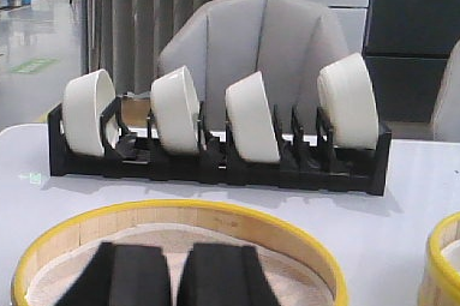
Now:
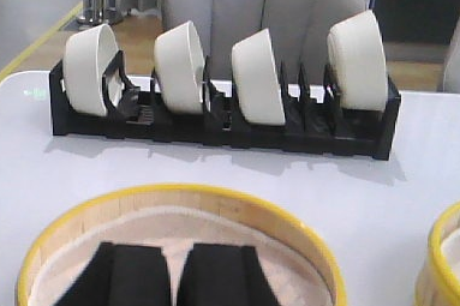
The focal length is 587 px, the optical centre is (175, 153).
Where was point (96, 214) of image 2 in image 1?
[94, 227]
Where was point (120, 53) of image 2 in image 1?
[118, 98]
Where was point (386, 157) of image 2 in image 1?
[380, 193]
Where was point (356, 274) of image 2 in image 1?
[356, 291]
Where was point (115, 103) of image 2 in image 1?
[113, 145]
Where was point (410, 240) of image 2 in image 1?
[409, 262]
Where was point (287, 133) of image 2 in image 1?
[282, 170]
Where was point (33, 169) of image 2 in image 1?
[30, 203]
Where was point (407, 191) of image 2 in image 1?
[404, 221]
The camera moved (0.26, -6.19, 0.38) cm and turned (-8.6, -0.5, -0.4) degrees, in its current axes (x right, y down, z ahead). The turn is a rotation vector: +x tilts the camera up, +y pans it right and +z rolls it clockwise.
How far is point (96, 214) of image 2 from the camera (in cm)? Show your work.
In image 1: (94, 227)
Lens distortion: small
Corrected for the turn = (94, 227) rotated by (8.6, 0.5, 0.4) degrees = (100, 138)
Shift in y = 138 - 214 = -76 px
Pixels from centre = 138 - 153 = -15 px
Depth = (focal length * move down - pixels from centre * move ahead) / shift = (587 * (-6.19) - (-15) * 0.38) / (-76) = (-3633.53 - (-5.7)) / (-76) = -3627.83 / (-76) = 47.7 cm
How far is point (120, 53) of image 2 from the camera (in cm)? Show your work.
In image 1: (118, 98)
Lens distortion: small
Corrected for the turn = (118, 98) rotated by (8.6, 0.5, 0.4) degrees = (122, 7)
Shift in y = 7 - 53 = -46 px
Pixels from centre = 7 - 153 = -146 px
Depth = (focal length * move down - pixels from centre * move ahead) / shift = (587 * (-6.19) - (-146) * 0.38) / (-46) = (-3633.53 - (-55.48)) / (-46) = -3578.05 / (-46) = 77.8 cm
